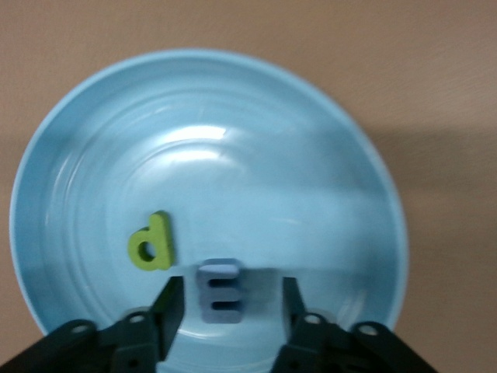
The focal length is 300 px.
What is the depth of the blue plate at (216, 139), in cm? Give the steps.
Real size ≈ 19.0 cm
Edges: (11, 213), (400, 208)
Apparent size = √((400 - 11)² + (213 - 208)²) = 389 px
Depth = focal length × real size / apparent size = 300 × 19.0 / 389 = 14.7 cm
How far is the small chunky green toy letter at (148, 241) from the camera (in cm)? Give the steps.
Real size ≈ 2.5 cm
Edges: (128, 244), (172, 239)
Apparent size = √((172 - 128)² + (244 - 239)²) = 44 px
Depth = focal length × real size / apparent size = 300 × 2.5 / 44 = 17.0 cm
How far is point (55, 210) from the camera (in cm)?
16.7
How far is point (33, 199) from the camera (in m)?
0.16
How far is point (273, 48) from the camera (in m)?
0.15
